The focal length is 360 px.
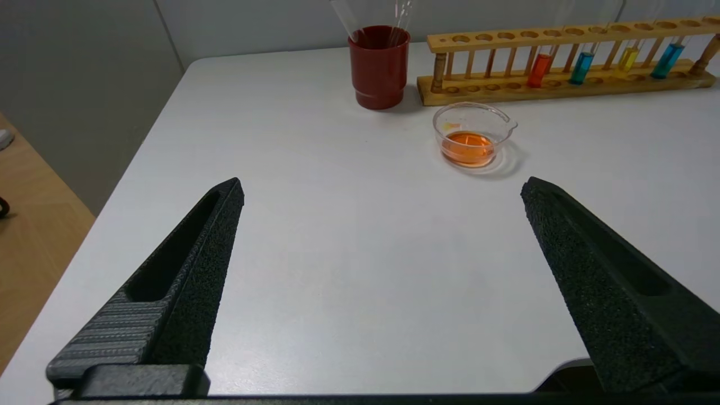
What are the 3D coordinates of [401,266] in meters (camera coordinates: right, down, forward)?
(0.041, 0.061, 0.331)

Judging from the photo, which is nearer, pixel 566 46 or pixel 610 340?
pixel 610 340

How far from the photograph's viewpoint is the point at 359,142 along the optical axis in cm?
46.6

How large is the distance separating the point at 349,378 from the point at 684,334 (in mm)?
235

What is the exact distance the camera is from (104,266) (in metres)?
0.349

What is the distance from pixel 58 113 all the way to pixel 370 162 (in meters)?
0.749

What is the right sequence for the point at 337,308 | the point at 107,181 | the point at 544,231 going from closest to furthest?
the point at 544,231, the point at 337,308, the point at 107,181

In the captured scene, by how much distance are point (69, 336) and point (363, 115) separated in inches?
15.64

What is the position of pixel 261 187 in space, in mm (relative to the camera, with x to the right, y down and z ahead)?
(-109, -14, 418)

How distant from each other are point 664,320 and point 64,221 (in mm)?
1886

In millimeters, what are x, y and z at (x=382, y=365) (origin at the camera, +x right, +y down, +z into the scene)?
(19, 124, 270)

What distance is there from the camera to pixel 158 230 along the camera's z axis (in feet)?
1.245

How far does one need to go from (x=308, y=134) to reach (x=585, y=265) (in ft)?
1.394

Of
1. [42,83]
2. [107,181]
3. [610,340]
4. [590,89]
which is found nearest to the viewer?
[610,340]

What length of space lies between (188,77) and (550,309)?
631mm

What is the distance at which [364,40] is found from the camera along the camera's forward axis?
1.636ft

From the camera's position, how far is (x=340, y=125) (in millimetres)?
493

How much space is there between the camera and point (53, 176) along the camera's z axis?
5.503ft

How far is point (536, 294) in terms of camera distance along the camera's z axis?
0.303 meters

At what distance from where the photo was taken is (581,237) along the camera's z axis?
9.1 cm

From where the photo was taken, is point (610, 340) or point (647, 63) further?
point (647, 63)

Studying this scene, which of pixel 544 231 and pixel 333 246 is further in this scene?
pixel 333 246

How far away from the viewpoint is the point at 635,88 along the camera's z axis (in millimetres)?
495
